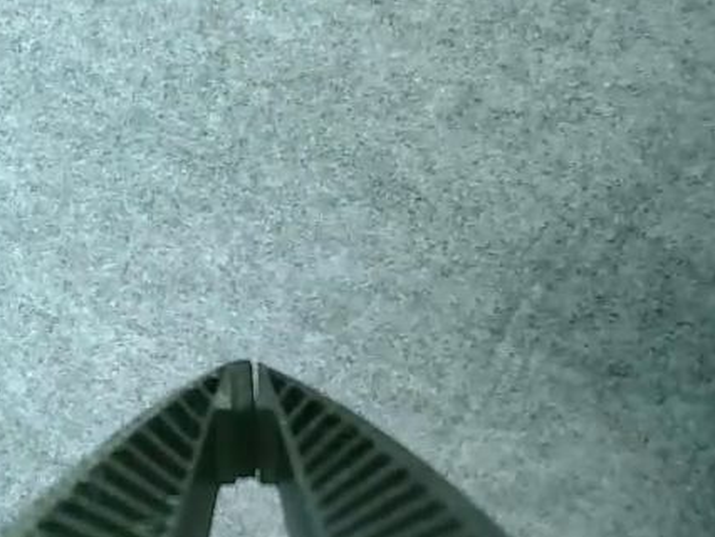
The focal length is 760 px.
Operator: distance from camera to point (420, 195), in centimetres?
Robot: 29.5 cm
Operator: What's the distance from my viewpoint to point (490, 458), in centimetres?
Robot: 28.3 cm
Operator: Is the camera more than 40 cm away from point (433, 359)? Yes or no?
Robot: no
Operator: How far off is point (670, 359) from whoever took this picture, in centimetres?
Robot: 28.5 cm
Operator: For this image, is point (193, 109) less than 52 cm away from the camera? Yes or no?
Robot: yes
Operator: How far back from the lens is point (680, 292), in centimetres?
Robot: 28.7 cm
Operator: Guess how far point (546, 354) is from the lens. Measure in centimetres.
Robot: 28.7 cm
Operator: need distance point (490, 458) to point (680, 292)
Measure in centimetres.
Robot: 9.2 cm
